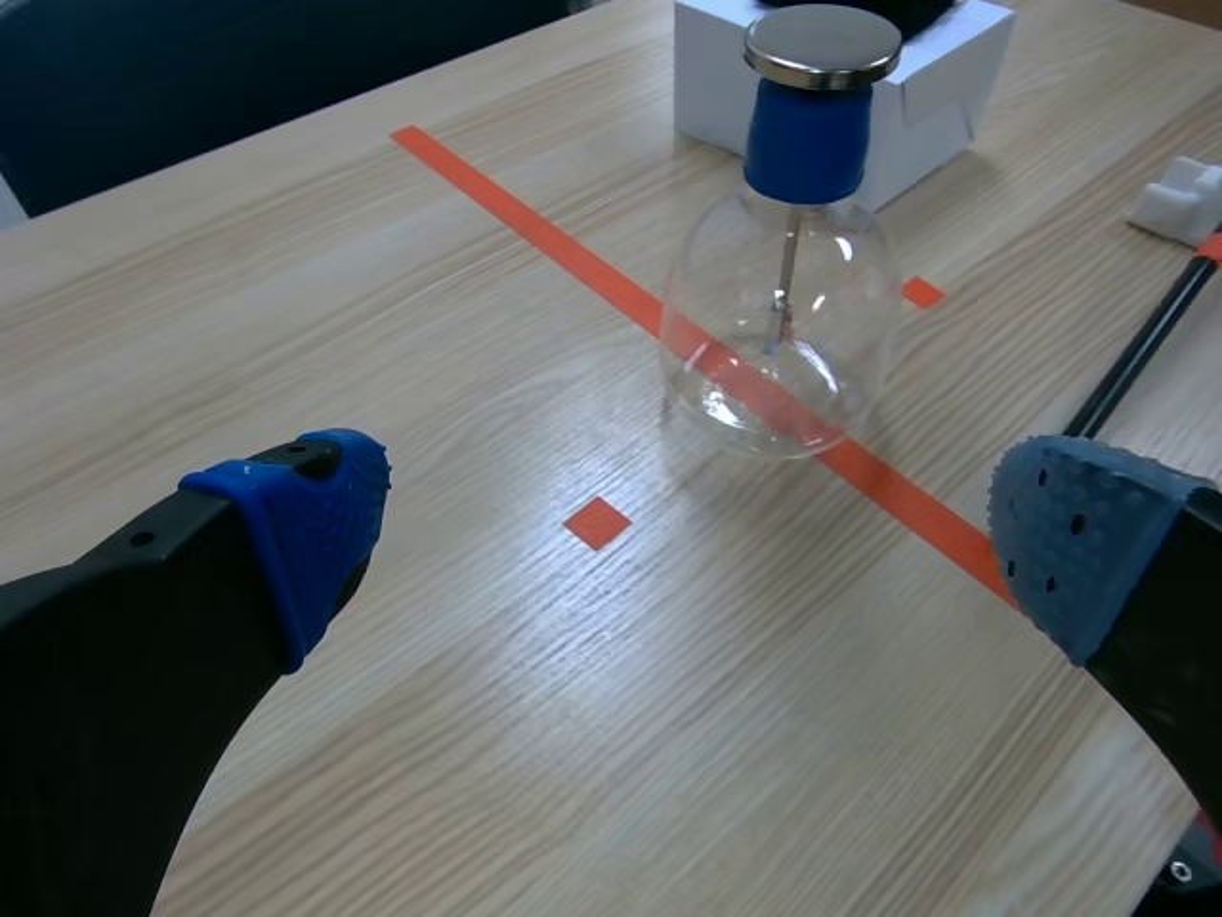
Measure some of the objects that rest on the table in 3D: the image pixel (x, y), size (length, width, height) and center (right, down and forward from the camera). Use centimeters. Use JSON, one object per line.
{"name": "clear glass jar", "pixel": [779, 319], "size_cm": [8.6, 4.3, 10.1], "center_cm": [6.2, -4.3, 28.7]}

